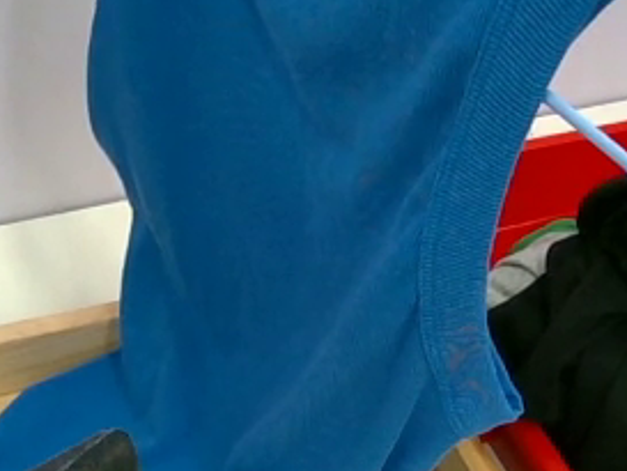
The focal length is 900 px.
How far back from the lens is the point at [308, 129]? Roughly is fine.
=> It's 35 cm away.
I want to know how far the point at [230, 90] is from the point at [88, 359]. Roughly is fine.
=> About 28 cm.
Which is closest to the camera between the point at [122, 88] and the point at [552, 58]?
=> The point at [552, 58] is nearer.
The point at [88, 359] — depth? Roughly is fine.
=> Roughly 61 cm.
